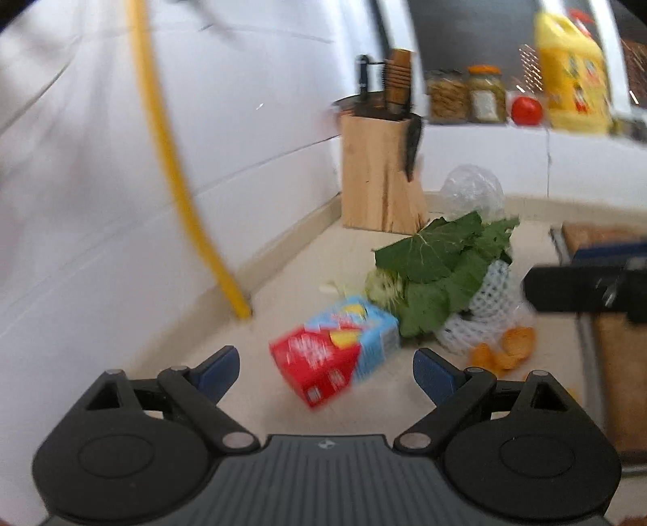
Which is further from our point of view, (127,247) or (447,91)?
(447,91)

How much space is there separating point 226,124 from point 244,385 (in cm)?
35.4

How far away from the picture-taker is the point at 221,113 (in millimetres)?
373

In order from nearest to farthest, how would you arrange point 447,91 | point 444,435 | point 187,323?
point 444,435 → point 187,323 → point 447,91

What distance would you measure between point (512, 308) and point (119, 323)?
0.419 m

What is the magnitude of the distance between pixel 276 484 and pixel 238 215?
0.428 metres

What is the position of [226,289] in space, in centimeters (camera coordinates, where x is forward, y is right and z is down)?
(38.3, -13.2, 1.7)

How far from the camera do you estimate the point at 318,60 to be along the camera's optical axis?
54.5 cm

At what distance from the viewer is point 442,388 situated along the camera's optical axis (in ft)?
0.358

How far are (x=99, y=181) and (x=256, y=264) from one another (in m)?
0.270

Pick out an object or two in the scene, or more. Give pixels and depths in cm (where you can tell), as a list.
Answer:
- yellow oil bottle [570, 77]
- white foam net sleeve [489, 299]
- yellow pipe [170, 162]: 30.6 cm

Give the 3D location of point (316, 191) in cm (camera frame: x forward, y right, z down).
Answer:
(60.1, -2.1, -17.2)

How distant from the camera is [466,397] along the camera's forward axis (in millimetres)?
77

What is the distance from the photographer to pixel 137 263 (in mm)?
298

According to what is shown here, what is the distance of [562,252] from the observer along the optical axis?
34.6 centimetres

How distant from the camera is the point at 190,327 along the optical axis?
0.354m

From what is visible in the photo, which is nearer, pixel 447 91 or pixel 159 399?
pixel 159 399

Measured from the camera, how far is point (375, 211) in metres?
0.534
